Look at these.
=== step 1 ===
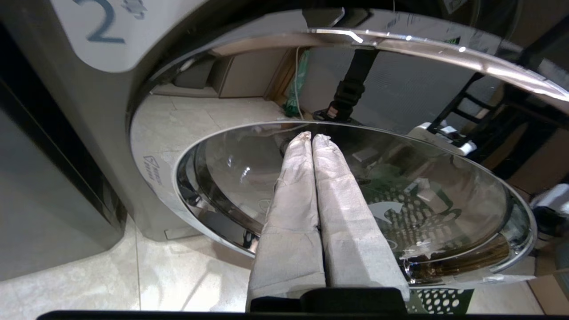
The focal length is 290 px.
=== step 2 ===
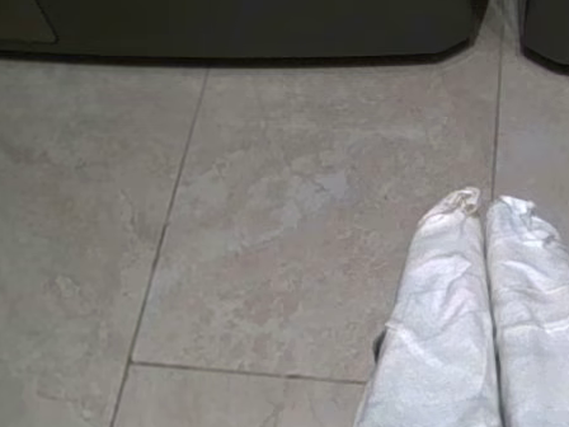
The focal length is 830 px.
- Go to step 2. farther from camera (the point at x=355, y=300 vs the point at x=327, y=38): The point at x=327, y=38
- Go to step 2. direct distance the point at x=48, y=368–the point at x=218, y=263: 19.5 cm
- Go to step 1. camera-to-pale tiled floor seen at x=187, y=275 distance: 88.1 cm
